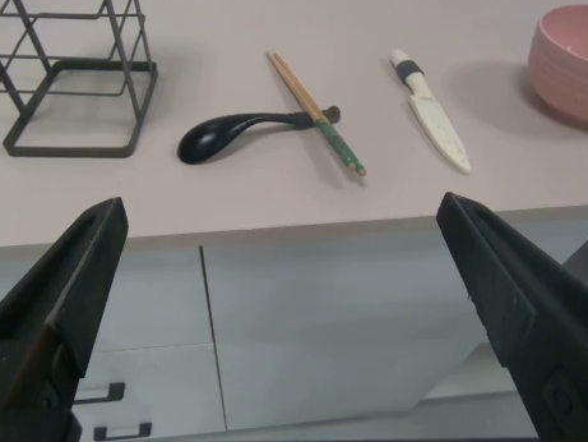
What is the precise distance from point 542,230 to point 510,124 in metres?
0.117

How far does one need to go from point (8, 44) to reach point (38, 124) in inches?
7.72

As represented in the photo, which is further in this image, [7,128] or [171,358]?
[171,358]

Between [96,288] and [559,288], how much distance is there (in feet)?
0.344

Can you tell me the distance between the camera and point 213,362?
0.578 meters

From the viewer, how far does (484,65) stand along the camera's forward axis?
552 millimetres

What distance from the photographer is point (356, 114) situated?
1.479 ft

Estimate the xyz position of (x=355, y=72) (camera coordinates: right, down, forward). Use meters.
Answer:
(0.072, -0.178, 0.513)

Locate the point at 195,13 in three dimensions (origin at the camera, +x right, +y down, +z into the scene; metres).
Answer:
(-0.142, -0.298, 0.592)

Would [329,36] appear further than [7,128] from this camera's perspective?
Yes

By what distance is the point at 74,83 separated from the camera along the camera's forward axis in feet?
1.452

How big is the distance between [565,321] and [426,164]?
1.108 ft

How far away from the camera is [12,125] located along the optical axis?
15.40 inches

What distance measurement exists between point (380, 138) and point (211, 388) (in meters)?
0.483

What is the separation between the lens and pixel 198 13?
59.3 centimetres

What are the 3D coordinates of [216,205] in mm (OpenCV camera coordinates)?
(-65, -13, 344)

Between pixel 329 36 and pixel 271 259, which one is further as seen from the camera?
pixel 329 36

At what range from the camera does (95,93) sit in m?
0.426

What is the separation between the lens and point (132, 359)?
1.738 ft

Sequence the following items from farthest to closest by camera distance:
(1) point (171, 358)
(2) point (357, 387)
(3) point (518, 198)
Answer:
1. (2) point (357, 387)
2. (1) point (171, 358)
3. (3) point (518, 198)

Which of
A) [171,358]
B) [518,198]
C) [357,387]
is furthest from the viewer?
[357,387]

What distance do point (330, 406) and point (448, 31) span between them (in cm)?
70.5

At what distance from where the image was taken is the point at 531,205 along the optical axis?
15.08 inches
